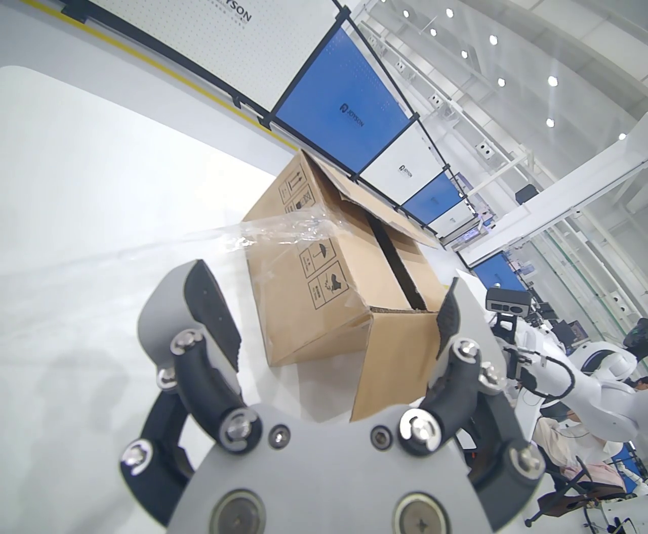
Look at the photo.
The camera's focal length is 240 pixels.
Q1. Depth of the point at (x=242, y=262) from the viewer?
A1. 35.5 centimetres

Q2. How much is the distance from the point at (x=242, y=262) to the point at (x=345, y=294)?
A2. 19.2 centimetres

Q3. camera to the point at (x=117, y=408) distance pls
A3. 18.0 centimetres

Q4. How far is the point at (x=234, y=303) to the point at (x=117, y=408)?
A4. 15.3 centimetres

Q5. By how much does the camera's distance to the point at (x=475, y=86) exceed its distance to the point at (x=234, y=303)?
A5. 523.9 centimetres

